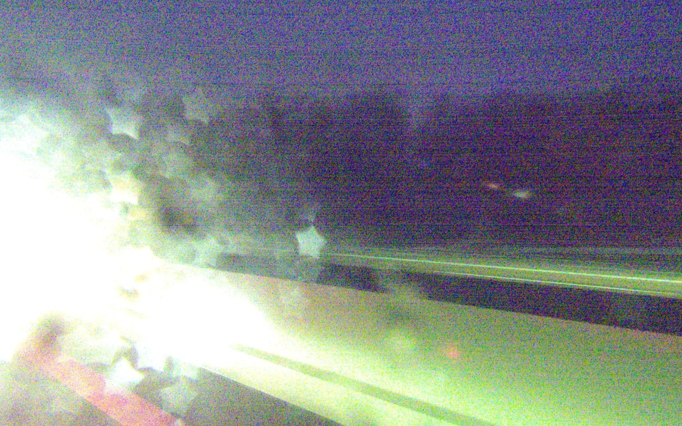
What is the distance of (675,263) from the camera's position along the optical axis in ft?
76.6

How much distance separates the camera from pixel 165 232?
58.6 m

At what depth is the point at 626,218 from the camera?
2865cm

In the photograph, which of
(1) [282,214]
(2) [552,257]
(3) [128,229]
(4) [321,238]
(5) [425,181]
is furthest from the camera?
(3) [128,229]

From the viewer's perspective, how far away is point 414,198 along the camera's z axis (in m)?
40.4

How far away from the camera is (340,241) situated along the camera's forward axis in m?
41.5

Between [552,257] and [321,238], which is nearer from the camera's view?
[552,257]

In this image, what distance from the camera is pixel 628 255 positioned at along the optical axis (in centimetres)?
2452

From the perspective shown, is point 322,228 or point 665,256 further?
point 322,228

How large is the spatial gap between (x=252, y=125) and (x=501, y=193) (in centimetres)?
4639

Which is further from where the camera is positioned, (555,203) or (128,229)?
(128,229)

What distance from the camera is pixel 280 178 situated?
3068 inches

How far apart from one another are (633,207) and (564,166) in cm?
610

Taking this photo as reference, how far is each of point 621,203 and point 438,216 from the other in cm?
1337

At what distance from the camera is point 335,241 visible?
4187 cm

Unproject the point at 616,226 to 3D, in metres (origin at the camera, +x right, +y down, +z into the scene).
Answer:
(17.39, 0.80, 28.29)

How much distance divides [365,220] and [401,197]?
421 cm

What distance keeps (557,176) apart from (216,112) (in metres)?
38.7

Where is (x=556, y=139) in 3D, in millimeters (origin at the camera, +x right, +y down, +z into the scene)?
(17453, -5809, 36067)

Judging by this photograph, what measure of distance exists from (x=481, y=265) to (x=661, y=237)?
1558 cm

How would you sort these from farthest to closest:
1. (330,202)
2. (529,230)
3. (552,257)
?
1. (330,202)
2. (529,230)
3. (552,257)

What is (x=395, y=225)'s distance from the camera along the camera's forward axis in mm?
40320

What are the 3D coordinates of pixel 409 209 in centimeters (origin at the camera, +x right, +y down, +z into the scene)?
(630, -30, 4083)
